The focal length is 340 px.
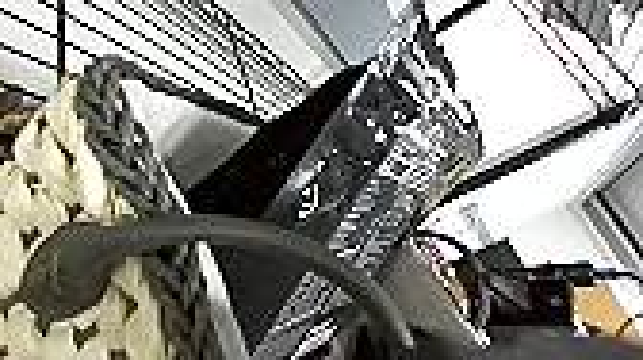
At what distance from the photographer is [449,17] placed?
68.2 cm
